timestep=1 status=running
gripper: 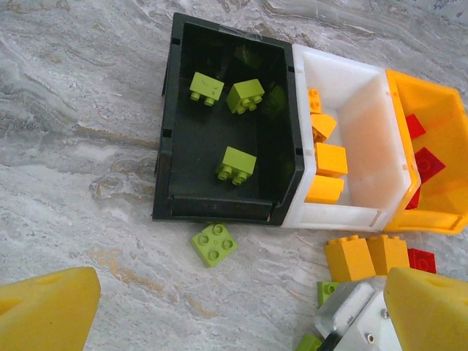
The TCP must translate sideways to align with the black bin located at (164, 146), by 0.056 m left.
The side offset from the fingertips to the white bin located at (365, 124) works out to 0.148 m right.
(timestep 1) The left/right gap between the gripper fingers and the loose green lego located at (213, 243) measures 0.024 m left.
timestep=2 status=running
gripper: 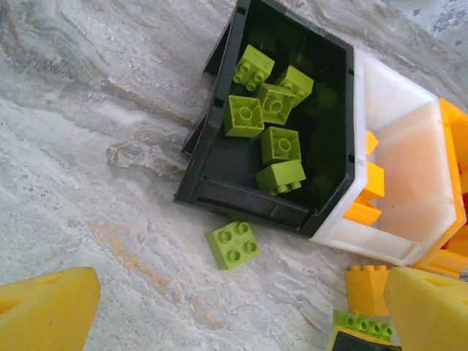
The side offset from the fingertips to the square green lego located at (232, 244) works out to 0.006 m left.
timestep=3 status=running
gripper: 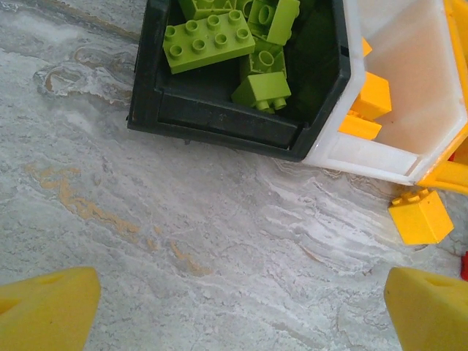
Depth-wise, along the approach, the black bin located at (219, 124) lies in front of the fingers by 0.104 m.
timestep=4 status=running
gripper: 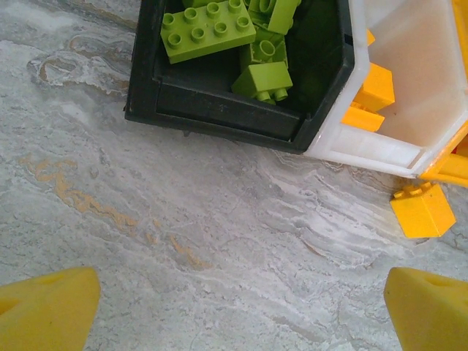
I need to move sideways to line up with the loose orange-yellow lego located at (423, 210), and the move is 0.159 m right.
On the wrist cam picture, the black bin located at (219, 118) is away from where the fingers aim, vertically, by 0.029 m up.
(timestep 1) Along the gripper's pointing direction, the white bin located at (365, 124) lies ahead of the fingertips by 0.265 m.
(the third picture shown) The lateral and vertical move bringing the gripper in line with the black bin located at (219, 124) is 0.013 m left and 0.024 m up.
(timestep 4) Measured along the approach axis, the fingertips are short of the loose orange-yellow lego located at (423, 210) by 0.144 m.
